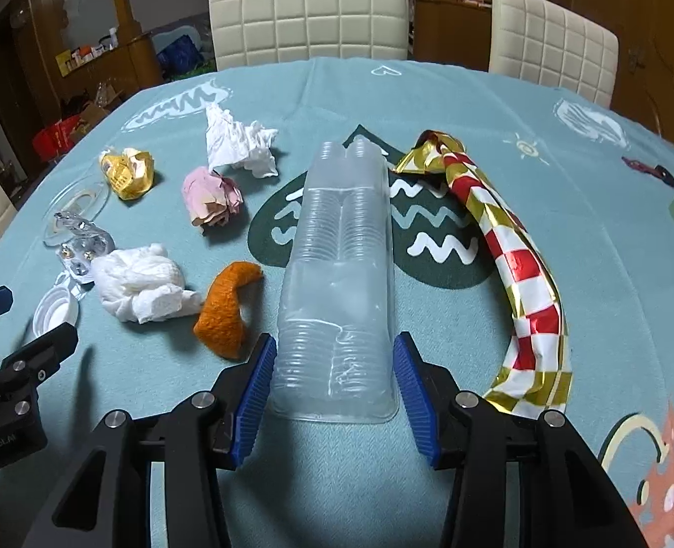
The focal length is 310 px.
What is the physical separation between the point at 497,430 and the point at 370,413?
0.052 metres

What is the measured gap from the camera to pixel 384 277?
0.425ft

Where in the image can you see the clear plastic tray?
(338, 294)

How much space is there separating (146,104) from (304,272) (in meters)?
0.455

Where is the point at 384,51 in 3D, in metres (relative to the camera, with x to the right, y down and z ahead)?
(0.092, -0.424, 0.467)

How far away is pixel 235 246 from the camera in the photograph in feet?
0.541

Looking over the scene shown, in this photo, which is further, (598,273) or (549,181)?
(549,181)

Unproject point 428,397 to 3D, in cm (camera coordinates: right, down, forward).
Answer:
(2.6, 3.5, 7.8)

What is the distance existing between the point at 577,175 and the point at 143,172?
0.375 m

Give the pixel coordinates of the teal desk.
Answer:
(599, 259)

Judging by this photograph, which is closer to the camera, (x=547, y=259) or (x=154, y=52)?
(x=547, y=259)

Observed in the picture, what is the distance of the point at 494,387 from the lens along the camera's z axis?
0.300ft

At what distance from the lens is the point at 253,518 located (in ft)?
0.275

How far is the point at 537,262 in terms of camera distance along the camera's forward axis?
98mm

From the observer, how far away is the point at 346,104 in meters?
0.276

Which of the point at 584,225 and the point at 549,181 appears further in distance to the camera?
the point at 549,181

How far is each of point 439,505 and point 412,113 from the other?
11.91 inches

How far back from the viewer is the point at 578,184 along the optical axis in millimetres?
200

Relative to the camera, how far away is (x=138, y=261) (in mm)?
130
